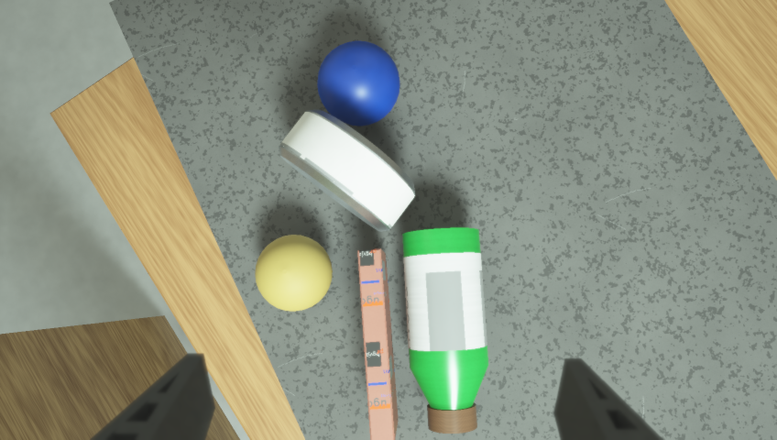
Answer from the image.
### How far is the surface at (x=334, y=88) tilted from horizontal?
38 degrees

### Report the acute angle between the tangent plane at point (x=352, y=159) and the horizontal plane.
11 degrees

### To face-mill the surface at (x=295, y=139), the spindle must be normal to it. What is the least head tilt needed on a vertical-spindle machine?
42 degrees

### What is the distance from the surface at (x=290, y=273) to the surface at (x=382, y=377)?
8 centimetres

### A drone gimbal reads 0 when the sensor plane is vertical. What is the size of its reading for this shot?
82 degrees

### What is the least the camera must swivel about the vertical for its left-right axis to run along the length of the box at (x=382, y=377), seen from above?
86 degrees

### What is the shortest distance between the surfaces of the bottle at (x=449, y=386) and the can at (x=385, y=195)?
1 centimetre

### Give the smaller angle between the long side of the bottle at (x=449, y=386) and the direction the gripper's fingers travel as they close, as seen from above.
86 degrees

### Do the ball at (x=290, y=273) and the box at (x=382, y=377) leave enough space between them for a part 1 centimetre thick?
Yes

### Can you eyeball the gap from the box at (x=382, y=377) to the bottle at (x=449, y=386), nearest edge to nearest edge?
1 centimetre

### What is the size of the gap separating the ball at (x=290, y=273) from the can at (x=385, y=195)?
3 centimetres

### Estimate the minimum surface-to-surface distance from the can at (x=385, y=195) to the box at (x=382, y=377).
1 centimetre

